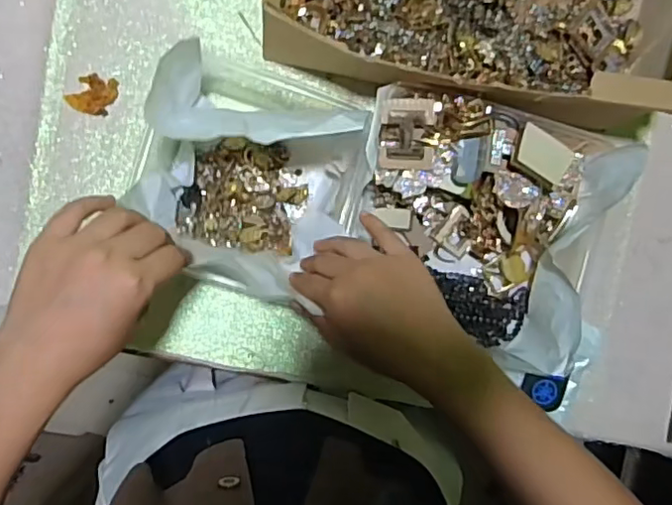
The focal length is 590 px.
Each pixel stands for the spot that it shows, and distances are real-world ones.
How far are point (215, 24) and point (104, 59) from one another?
97 millimetres

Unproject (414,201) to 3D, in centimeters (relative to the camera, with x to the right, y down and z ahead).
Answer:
(6.5, -4.2, 49.7)

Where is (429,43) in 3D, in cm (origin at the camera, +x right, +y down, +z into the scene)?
(7.6, -17.0, 49.0)

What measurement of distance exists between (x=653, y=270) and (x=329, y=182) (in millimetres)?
309

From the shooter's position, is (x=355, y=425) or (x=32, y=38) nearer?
(x=355, y=425)

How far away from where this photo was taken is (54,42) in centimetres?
49.0

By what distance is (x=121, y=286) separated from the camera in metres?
0.324

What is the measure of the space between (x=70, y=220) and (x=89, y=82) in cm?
20.4

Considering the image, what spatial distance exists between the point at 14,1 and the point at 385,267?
1.251 ft

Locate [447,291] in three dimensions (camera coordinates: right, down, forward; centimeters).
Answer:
(9.5, 3.4, 51.0)

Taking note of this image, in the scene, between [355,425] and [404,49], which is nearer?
[355,425]

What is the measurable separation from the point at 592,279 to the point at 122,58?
1.485 ft

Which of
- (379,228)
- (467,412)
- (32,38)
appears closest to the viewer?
(467,412)

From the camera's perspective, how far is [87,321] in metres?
0.319

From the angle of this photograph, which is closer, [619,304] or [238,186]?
[238,186]

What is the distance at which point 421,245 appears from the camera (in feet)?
1.697

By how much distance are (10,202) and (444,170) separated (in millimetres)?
361

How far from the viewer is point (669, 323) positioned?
0.551m

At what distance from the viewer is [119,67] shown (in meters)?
0.494

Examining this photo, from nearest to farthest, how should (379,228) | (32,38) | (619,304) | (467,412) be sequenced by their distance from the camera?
(467,412) < (379,228) < (32,38) < (619,304)

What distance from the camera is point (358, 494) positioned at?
34.3 centimetres

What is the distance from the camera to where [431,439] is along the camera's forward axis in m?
0.494

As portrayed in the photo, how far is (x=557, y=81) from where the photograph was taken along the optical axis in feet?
1.679
